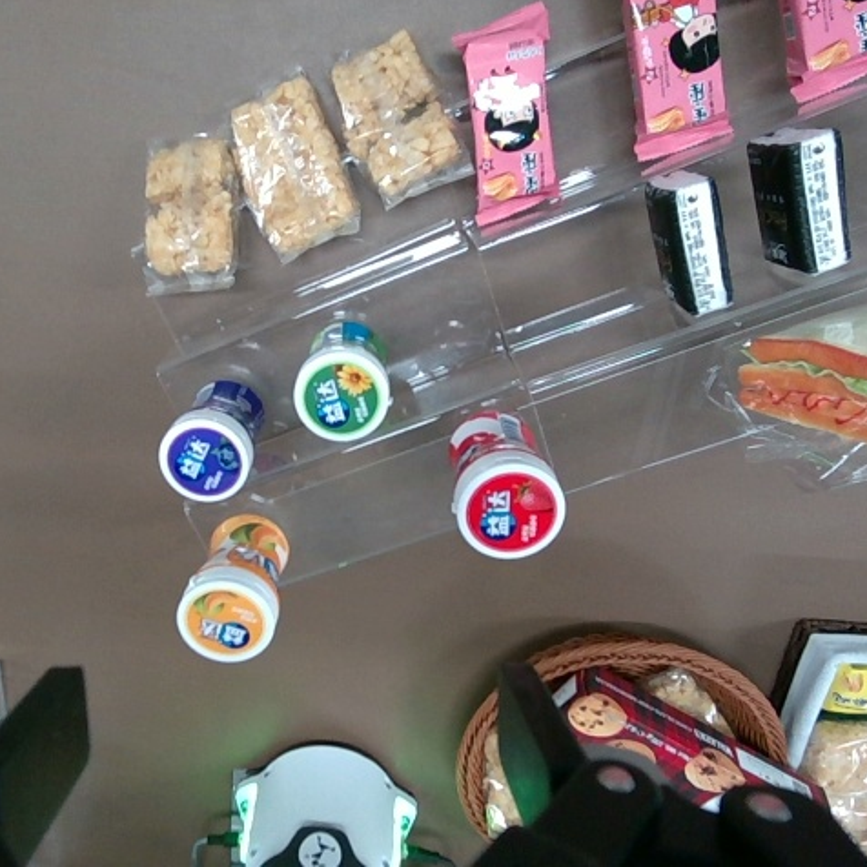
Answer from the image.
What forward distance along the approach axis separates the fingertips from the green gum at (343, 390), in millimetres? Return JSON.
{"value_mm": 258}

